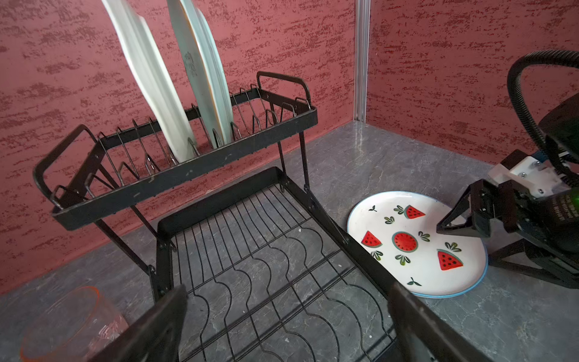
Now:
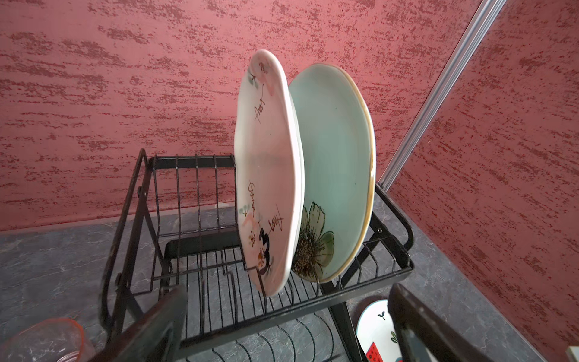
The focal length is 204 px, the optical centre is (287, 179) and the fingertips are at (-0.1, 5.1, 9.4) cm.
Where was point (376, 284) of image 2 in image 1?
[278, 130]
